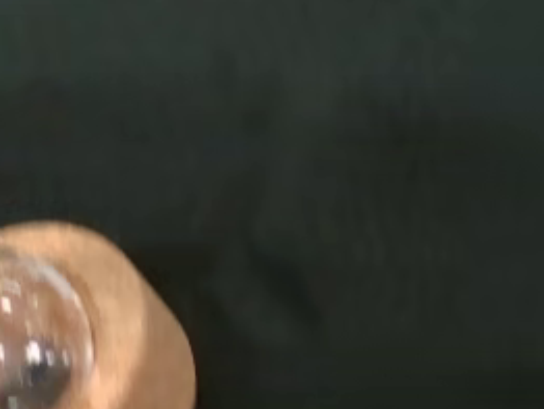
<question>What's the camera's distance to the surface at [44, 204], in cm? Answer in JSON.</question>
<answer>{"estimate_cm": 36.4}</answer>
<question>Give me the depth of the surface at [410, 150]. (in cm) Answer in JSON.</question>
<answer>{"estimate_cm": 32.9}</answer>
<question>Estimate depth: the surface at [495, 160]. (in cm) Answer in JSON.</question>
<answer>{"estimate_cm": 31.8}</answer>
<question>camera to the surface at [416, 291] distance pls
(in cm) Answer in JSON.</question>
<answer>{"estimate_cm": 30.2}</answer>
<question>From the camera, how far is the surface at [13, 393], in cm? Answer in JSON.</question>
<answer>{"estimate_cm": 27.8}</answer>
